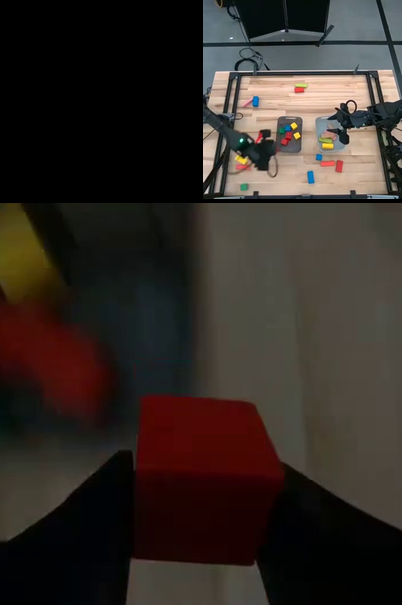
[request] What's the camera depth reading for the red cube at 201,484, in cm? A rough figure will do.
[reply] 8cm
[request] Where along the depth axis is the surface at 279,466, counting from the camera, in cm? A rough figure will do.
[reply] 8cm
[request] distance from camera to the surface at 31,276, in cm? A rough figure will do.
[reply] 19cm
